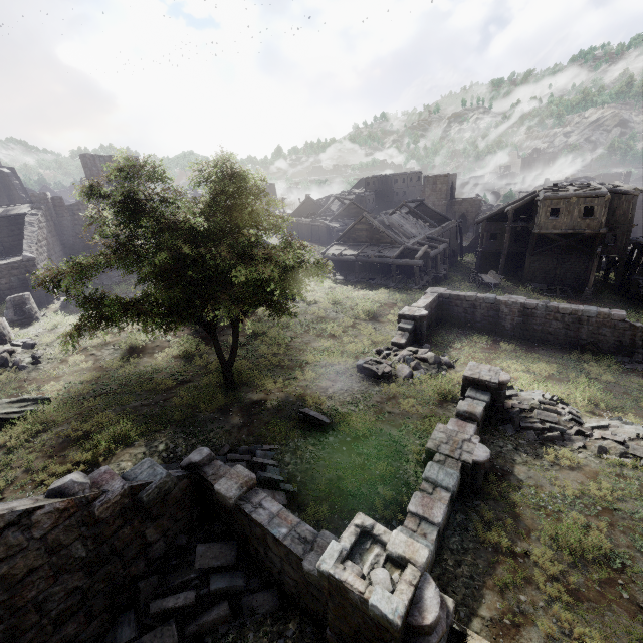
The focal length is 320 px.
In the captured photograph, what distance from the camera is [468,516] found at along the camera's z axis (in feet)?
29.5

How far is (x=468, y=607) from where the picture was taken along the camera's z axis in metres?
6.80

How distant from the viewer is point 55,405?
44.8 feet

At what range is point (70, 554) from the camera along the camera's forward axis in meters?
5.61

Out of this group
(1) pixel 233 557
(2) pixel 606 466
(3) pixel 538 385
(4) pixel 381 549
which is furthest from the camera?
(3) pixel 538 385

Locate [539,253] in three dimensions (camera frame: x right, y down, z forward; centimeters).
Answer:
(2128, -663, 3145)

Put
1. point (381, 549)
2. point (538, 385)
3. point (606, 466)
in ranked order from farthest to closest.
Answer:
point (538, 385) > point (606, 466) > point (381, 549)

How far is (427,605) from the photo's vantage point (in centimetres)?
473

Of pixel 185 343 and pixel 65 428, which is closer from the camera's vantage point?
pixel 65 428

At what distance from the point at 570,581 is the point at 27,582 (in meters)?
10.4

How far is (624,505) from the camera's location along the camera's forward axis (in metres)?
8.91

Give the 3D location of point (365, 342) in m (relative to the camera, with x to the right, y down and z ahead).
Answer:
(2.68, 1.26, 19.73)

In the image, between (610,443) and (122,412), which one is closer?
(610,443)

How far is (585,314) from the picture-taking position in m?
18.5

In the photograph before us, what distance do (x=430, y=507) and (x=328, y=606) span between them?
3.61 metres

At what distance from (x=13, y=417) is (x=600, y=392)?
80.8ft

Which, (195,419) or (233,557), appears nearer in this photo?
(233,557)

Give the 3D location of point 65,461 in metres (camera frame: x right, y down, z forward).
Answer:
(-8.49, 4.66, 10.68)

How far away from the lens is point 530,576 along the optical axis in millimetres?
7137

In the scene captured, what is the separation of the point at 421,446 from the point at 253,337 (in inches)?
477

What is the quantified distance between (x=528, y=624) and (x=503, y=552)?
1.53 m

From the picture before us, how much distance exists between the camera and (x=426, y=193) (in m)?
60.8

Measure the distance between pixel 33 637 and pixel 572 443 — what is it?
15.3m
